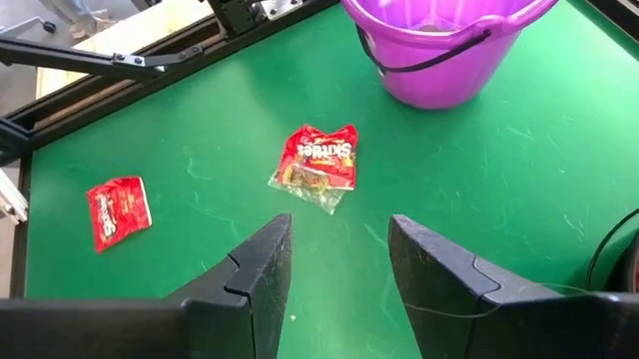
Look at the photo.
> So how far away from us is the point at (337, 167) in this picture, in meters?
The depth is 0.334 m.
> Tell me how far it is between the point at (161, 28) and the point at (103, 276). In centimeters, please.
37.6 cm
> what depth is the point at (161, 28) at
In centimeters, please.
I'd estimate 50.7 cm.
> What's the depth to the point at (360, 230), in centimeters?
The point at (360, 230) sits about 31.3 cm away.
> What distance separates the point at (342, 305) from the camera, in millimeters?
The point at (342, 305) sits about 290 mm away.
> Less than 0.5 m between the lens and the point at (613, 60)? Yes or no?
Yes.
